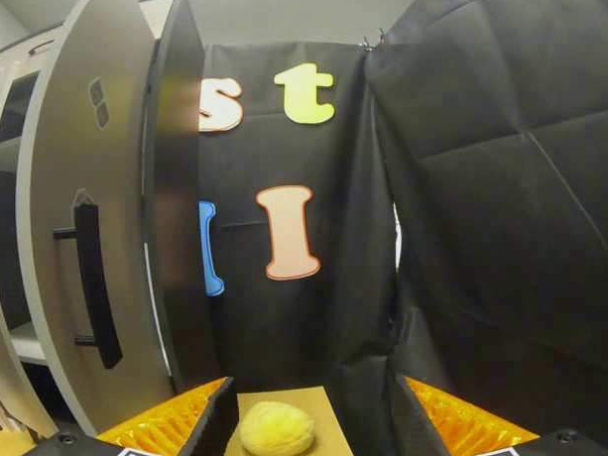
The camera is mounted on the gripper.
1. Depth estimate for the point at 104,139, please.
Approximately 28.0 centimetres.
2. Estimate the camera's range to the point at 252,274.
The depth is 96.6 centimetres.
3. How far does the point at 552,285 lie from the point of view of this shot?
Approximately 35.7 centimetres.
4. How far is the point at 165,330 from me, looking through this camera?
I'd estimate 40.4 centimetres.
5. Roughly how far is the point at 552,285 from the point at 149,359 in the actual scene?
I'd say 58.3 centimetres.
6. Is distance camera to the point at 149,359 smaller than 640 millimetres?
Yep
